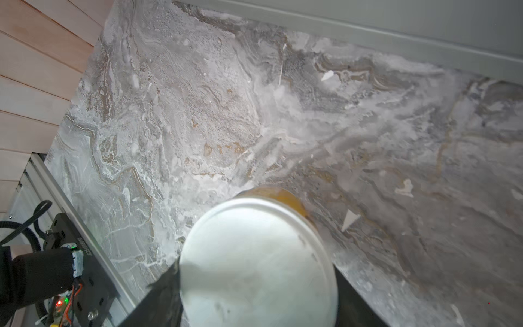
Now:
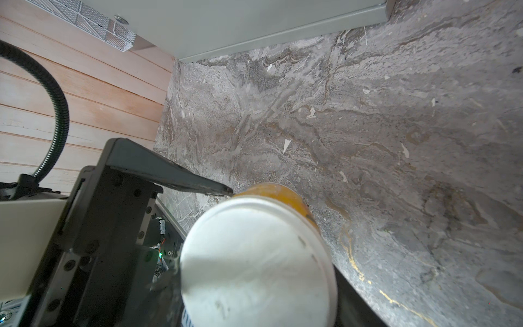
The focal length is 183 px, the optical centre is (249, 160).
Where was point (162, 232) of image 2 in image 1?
[76, 274]
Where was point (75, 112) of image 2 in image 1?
out of view
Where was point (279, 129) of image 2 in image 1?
[338, 189]
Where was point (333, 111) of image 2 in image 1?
[449, 202]
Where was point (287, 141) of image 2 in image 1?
[351, 214]
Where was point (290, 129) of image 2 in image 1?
[360, 197]
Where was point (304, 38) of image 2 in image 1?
[406, 56]
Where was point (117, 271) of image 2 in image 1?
out of view
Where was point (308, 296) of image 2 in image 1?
moved
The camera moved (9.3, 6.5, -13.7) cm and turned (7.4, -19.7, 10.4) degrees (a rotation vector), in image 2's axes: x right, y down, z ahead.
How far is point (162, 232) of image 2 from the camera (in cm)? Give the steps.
Same point in image 1: (76, 274)
Lens distortion: small, but non-square pixels can throw off triangulation
Estimated depth ≈ 44.6 cm
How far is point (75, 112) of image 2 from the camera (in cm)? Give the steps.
Same point in image 1: out of view, so can't triangulate
Estimated depth ≈ 55.4 cm
